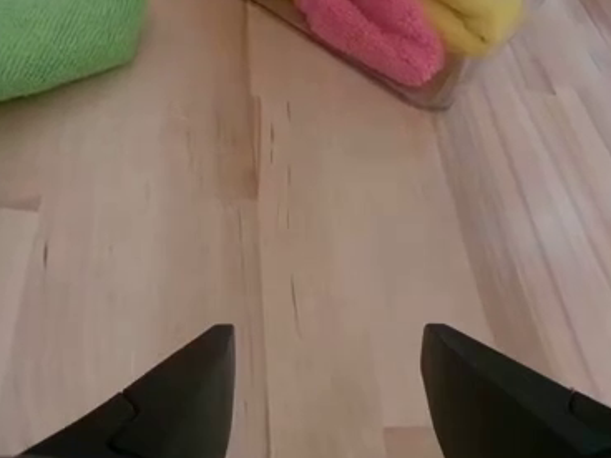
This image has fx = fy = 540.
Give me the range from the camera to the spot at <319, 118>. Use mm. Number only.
302

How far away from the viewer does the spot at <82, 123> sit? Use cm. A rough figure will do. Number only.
25

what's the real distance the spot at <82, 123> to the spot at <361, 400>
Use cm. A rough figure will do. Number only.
18

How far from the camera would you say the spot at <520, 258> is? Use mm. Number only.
292

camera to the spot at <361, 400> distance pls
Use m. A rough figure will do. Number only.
0.22

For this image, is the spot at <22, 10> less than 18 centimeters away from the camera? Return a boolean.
false

